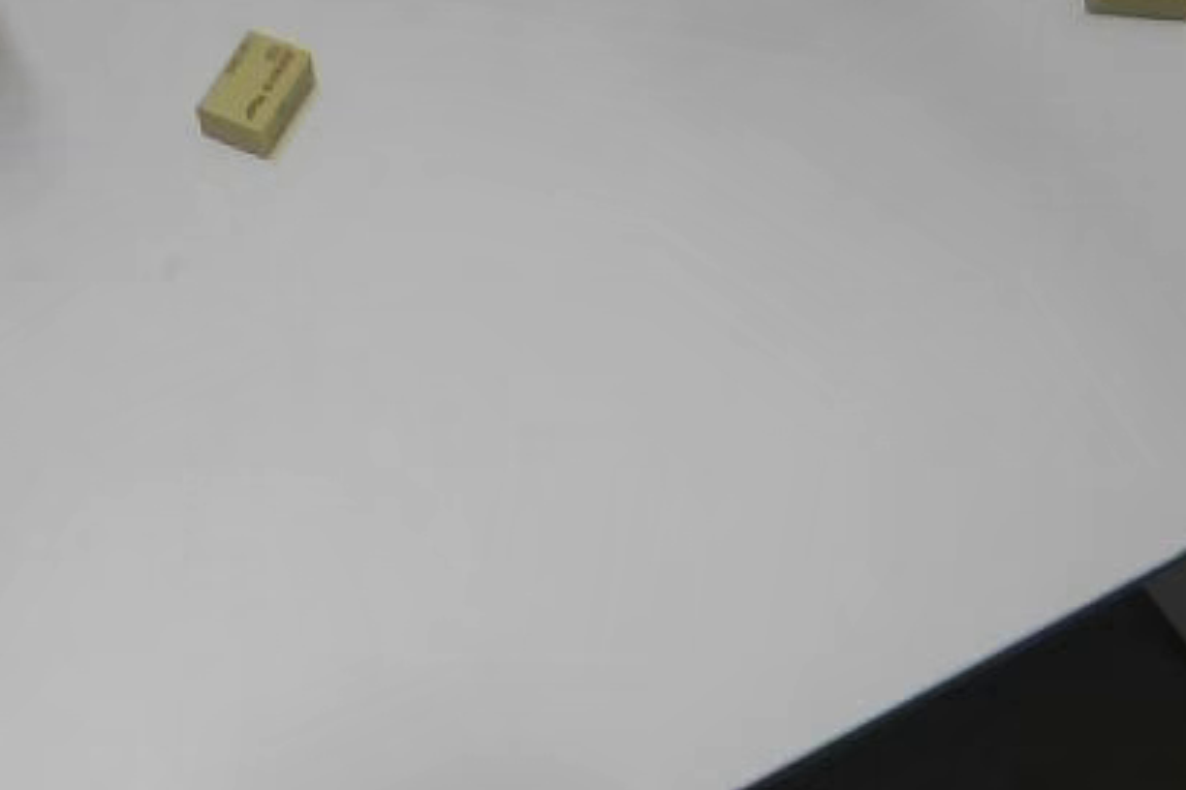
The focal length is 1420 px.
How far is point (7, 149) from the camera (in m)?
0.405
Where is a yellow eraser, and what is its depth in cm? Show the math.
Pixel: (265, 82)
Edges: (227, 141), (291, 43)
Apparent size = sqrt((291 - 227)**2 + (141 - 43)**2) = 117 px
Real size ~ 3.4 cm
Depth = focal length * real size / apparent size = 1420 * 3.4 / 117 = 41.3 cm
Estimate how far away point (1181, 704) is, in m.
1.186
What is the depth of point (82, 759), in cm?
33.0
